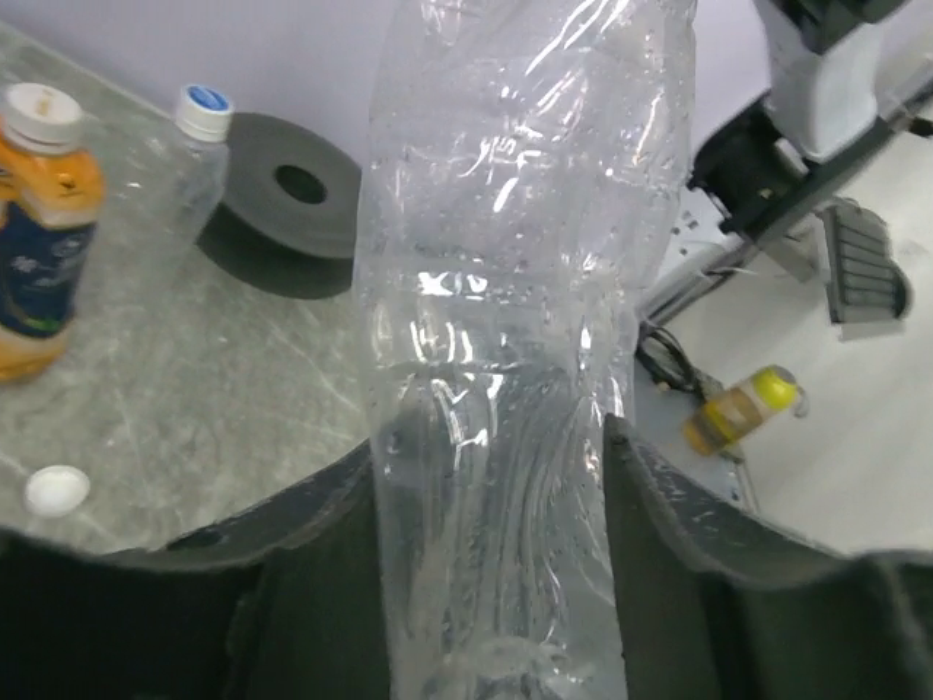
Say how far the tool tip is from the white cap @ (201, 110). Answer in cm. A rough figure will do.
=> 36 centimetres.
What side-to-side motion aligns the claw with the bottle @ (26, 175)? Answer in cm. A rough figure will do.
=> Left 26 centimetres.
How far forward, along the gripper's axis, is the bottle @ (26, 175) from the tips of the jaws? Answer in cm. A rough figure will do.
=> 18 centimetres.
